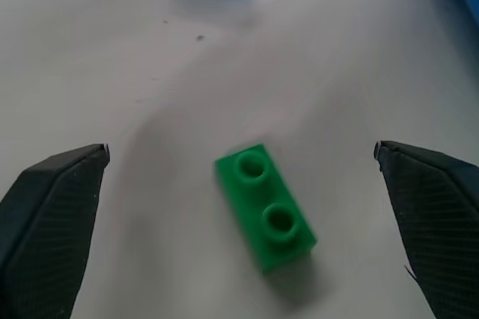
> What gripper opening do I need for the green block located at (278, 233)? Roughly is fine. Reply in plain English.
The real width of the green block located at (278, 233) is roughly 16 mm.
> The length of the green block located at (278, 233) is what? Roughly is fine. Reply in plain English.
The actual length of the green block located at (278, 233) is close to 32 mm.
